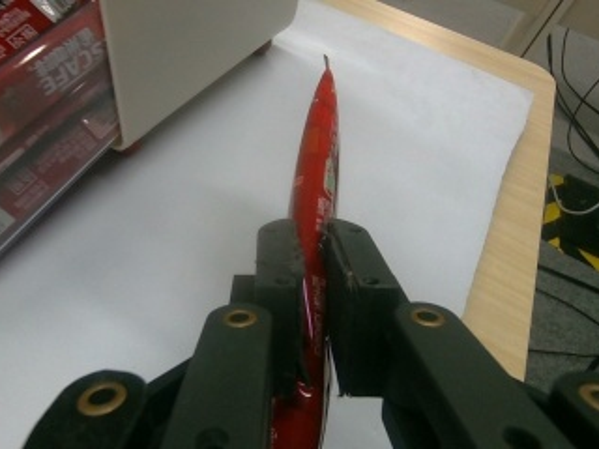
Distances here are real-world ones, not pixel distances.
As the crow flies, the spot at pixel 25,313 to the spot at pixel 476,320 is 194 mm.
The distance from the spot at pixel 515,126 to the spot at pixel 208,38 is 211 mm.
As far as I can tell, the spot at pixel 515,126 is 282 mm from the camera.
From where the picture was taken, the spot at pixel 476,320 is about 200 mm away.
